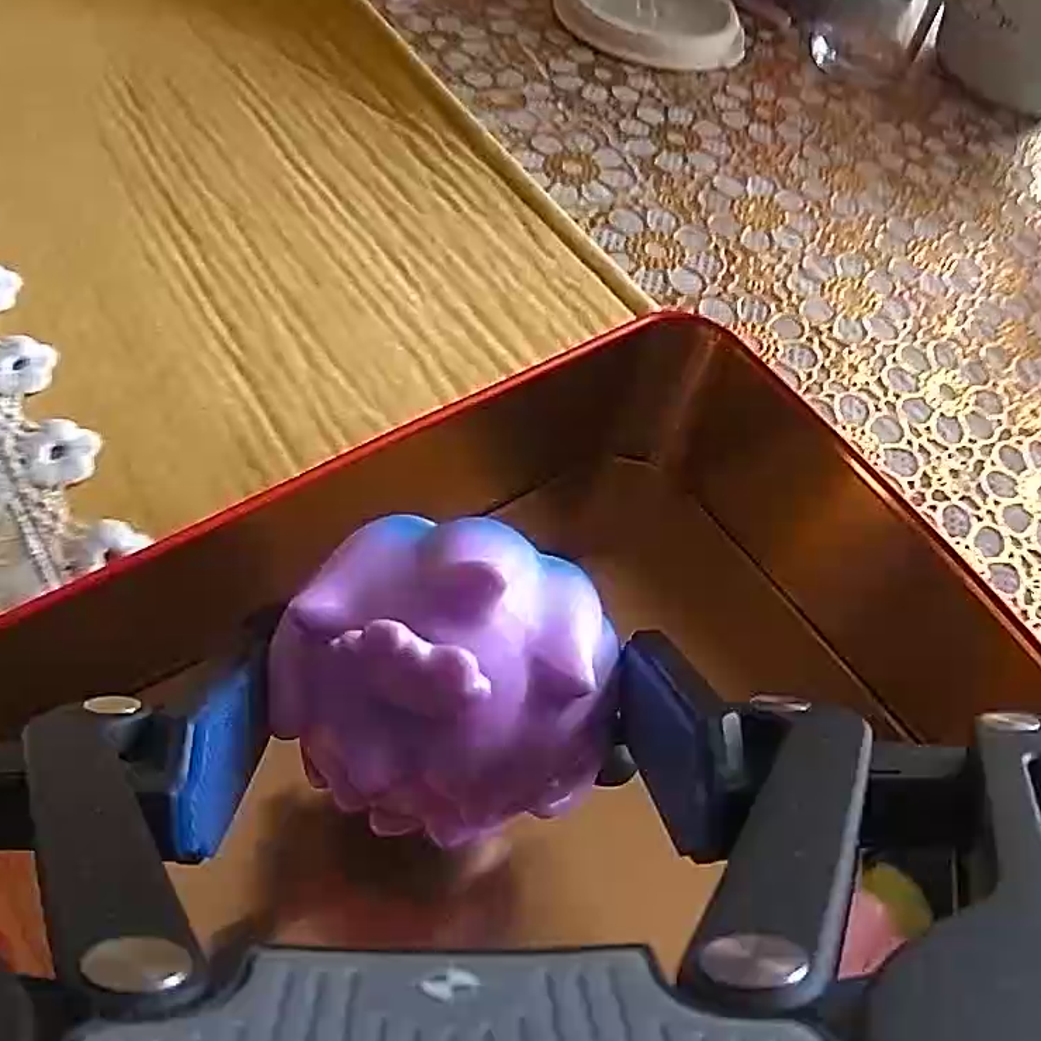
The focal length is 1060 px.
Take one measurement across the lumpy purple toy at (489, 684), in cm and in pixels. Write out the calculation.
Physical span ≈ 4.5 cm
Opposite edges: (269, 666), (611, 695)
Span in the image = sqrt((611 - 269)^2 + (695 - 666)^2) = 343 px
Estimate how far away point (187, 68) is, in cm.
37.5
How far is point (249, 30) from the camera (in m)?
0.392
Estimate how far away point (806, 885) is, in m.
0.068
